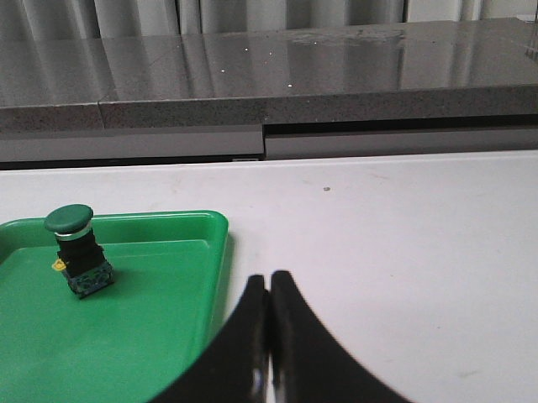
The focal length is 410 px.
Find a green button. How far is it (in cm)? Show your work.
Position in the image: (76, 250)
Edges: (62, 207), (91, 293)
Size in the image = √((91 - 62)² + (293 - 207)²) = 91 px
Actual size ≈ 8.3 cm
Distance = focal length × actual size / size in the image = 410 × 8.3 / 91 = 37.4 cm
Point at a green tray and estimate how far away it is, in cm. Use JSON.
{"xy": [169, 337], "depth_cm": 32.8}
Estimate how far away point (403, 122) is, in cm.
58.7
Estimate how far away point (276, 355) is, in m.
0.093
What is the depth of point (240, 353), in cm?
7.5
